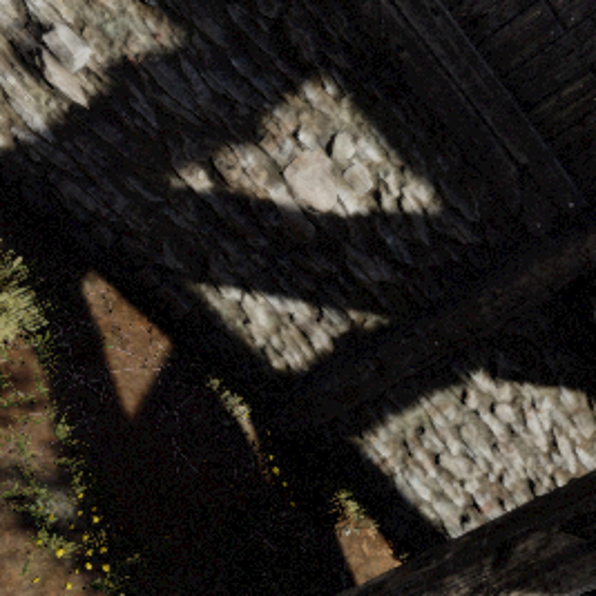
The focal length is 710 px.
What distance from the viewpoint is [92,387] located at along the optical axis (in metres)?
4.62

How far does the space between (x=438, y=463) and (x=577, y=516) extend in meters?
2.78

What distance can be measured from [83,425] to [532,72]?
3305 millimetres

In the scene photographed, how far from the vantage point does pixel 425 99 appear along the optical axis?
4.05 meters

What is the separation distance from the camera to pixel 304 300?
4.97 m

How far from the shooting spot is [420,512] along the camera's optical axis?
18.8 ft

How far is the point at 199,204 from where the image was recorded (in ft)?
15.5

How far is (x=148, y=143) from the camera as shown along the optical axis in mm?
4608

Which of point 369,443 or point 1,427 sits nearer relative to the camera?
point 1,427

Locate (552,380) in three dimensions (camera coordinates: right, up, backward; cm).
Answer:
(185, -60, -491)

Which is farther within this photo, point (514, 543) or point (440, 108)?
point (440, 108)

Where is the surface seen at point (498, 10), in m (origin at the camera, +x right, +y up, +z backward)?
(1.13, 1.60, -3.82)

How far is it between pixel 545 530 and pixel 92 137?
3.50 m

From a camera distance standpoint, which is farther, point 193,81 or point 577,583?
point 193,81

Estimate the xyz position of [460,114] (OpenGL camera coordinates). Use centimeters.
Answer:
(97, 107, -407)

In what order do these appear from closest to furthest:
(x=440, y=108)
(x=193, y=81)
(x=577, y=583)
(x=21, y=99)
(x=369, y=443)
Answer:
(x=577, y=583), (x=440, y=108), (x=193, y=81), (x=21, y=99), (x=369, y=443)

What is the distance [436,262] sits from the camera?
464 cm

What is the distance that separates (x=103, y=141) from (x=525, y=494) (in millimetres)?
3981

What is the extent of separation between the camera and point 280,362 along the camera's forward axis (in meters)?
5.29

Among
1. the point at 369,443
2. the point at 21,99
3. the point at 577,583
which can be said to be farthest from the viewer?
the point at 369,443

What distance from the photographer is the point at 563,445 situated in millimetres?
5175

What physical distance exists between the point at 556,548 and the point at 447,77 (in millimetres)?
2592

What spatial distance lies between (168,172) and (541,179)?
2.32m
